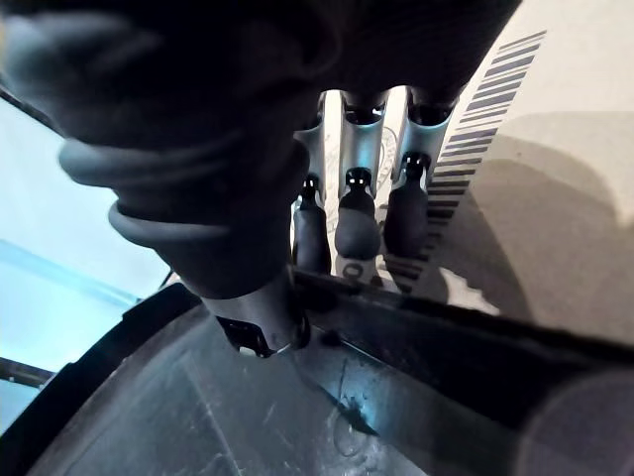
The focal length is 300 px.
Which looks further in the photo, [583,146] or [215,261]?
[583,146]

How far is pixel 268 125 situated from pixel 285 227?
2.6cm

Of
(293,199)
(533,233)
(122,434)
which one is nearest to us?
(293,199)

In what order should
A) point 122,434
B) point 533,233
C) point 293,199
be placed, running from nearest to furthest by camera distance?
1. point 293,199
2. point 533,233
3. point 122,434

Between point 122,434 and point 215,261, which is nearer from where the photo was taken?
point 215,261

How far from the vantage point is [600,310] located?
0.230 ft

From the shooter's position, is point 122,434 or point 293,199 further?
point 122,434

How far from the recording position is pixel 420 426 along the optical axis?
0.282ft

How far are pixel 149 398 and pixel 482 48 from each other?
0.637ft

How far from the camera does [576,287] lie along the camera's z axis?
0.076 metres

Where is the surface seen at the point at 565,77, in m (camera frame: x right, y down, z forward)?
(0.091, -0.061, 0.104)

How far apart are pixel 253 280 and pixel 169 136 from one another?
3.9cm

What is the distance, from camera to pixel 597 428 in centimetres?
6.6

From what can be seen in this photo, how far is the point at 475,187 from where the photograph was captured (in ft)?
0.372

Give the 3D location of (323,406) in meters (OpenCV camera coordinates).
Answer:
(0.004, 0.050, 0.095)

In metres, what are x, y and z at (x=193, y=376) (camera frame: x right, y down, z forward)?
(-0.058, 0.064, 0.150)

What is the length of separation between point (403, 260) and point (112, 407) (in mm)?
177

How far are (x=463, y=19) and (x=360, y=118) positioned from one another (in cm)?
6.2

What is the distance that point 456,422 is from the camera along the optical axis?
83 millimetres

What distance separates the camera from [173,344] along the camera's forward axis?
18.3cm

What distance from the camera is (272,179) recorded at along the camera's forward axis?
0.058 meters

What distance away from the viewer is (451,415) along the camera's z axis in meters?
0.084

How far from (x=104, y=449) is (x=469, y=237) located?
7.51 inches
